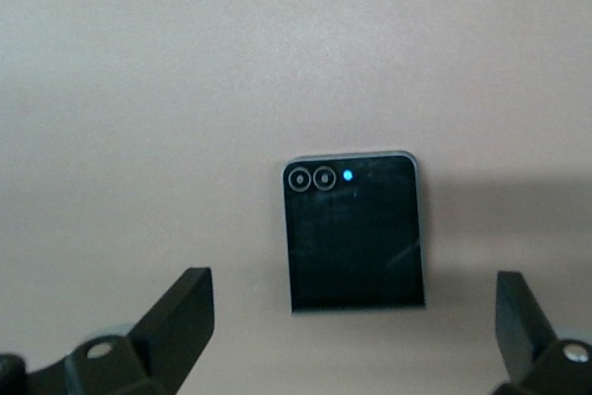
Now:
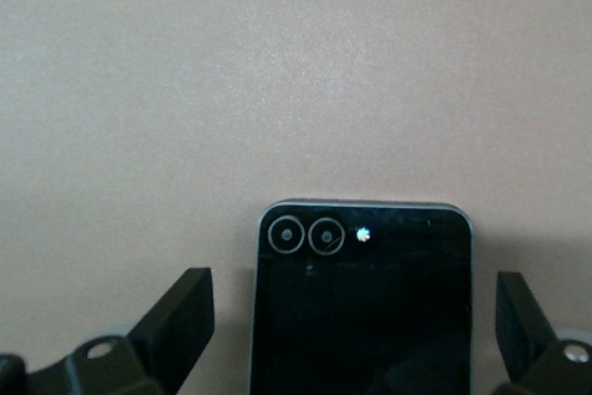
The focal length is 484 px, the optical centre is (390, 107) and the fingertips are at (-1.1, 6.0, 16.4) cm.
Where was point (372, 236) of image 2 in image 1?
[353, 176]
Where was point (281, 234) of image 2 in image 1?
[296, 180]
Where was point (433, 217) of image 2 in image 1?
[391, 161]
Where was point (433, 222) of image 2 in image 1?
[391, 165]
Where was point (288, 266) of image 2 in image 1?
[304, 199]
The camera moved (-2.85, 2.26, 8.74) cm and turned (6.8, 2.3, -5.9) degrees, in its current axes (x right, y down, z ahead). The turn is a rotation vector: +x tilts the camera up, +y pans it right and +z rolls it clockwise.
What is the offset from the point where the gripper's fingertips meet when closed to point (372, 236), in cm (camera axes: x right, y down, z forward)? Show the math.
Match in image 1: (353, 176)
Lens distortion: small
Without the rotation = (353, 176) rotated by (-6.8, -2.3, 5.9) degrees = (322, 231)
Parallax in x = 322 - 372 = -50 px
Pixels from centre = 322 - 390 = -68 px
Depth = (focal length × move right - pixels from centre × move ahead) / parallax = (484 × (-2.85) - (-68) × 8.74) / (-50) = (-1379.4 - (-594.32)) / (-50) = -785.08 / (-50) = 15.7 cm
Right of the camera = (x - centre x) × depth / focal length = (372 - 390) × 15.7 / 484 = -0.6 cm
Down from the camera = (y - centre y) × depth / focal length = (236 - 107) × 15.7 / 484 = 4.2 cm
Offset = (right, down, depth) - fingertips = (-0.6, 4.2, 15.7) - (-1.1, 6.0, 16.4) = (0.5, -1.8, -0.7) cm
Between the fingers? no
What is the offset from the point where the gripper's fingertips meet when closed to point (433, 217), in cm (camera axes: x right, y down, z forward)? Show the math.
Match in image 1: (391, 161)
Lens distortion: small
Without the rotation = (391, 161) rotated by (-6.8, -2.3, 5.9) degrees = (363, 219)
Parallax in x = 363 - 433 = -70 px
Pixels from centre = 363 - 390 = -27 px
Depth = (focal length × move right - pixels from centre × move ahead) / parallax = (484 × (-2.85) - (-27) × 8.74) / (-70) = (-1379.4 - (-235.98)) / (-70) = -1143.42 / (-70) = 16.3 cm
Right of the camera = (x - centre x) × depth / focal length = (433 - 390) × 16.3 / 484 = 1.4 cm
Down from the camera = (y - centre y) × depth / focal length = (217 - 107) × 16.3 / 484 = 3.7 cm
Offset = (right, down, depth) - fingertips = (1.4, 3.7, 16.3) - (-1.1, 6.0, 16.4) = (2.5, -2.3, -0.1) cm
Between the fingers? no
